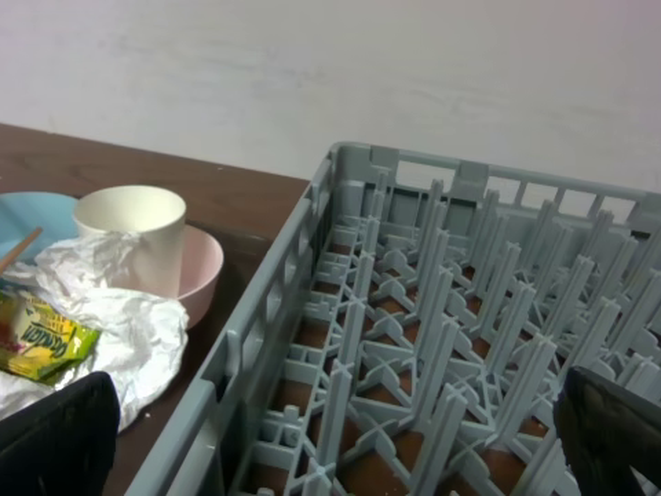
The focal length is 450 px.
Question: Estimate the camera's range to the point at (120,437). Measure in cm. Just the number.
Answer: 26.3

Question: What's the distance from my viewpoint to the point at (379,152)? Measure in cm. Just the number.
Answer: 46.4

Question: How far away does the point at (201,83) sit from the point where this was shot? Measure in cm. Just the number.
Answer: 59.5

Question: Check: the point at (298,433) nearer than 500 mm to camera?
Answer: Yes.

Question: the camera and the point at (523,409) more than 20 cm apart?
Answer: Yes.

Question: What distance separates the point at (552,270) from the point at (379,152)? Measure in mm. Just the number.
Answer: 206

